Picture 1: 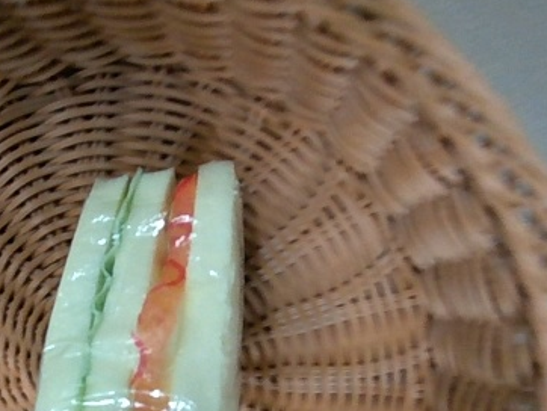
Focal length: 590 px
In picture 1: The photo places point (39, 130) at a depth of 20.0 centimetres.
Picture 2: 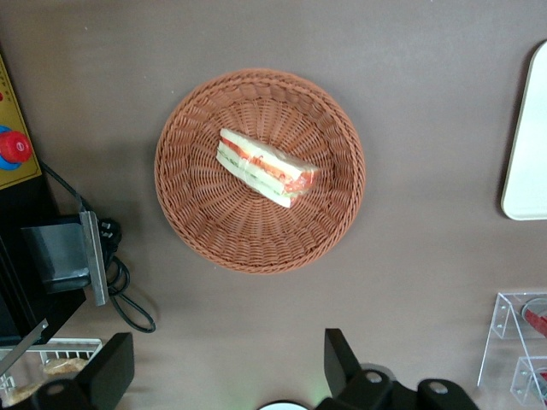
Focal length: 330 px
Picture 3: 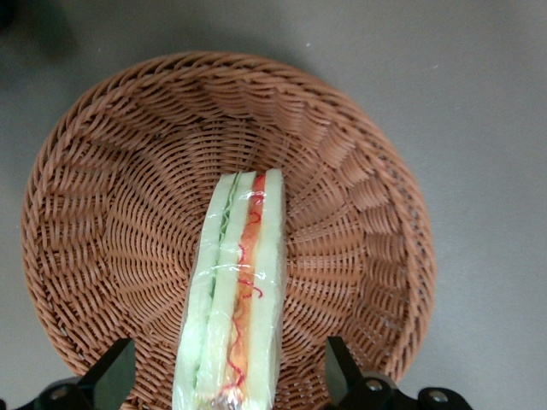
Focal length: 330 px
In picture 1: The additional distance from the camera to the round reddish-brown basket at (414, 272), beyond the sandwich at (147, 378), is 5.6 centimetres.
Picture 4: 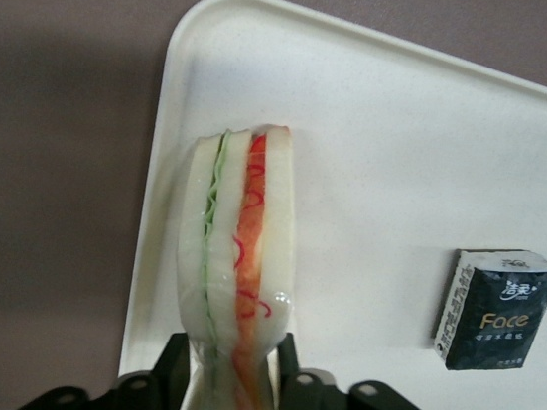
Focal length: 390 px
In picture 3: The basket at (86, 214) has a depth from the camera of 25.7 centimetres.
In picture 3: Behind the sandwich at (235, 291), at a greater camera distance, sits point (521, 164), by 5.7 centimetres.
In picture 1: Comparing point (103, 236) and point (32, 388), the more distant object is point (32, 388).
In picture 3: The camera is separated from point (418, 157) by 24.3 centimetres.
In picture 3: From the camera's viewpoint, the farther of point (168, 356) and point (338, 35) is point (168, 356).
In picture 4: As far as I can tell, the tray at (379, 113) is 20.0 centimetres from the camera.
